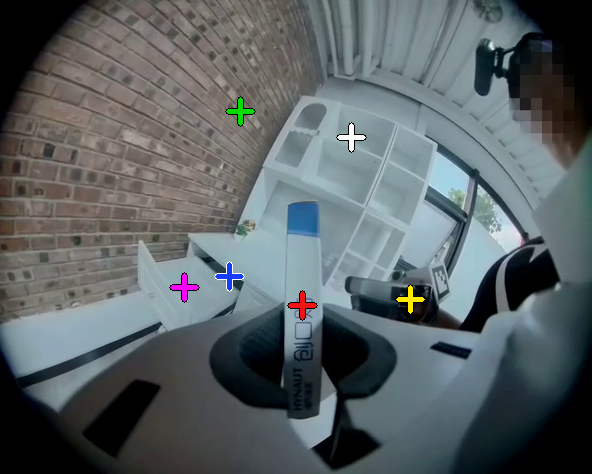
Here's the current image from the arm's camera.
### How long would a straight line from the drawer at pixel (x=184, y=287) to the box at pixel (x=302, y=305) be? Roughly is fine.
66 cm

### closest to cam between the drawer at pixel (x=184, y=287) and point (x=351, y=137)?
The drawer at pixel (x=184, y=287)

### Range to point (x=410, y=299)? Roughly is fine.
16 cm

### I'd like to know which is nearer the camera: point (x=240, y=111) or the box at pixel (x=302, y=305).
The box at pixel (x=302, y=305)

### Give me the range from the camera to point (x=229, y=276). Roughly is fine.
73 cm

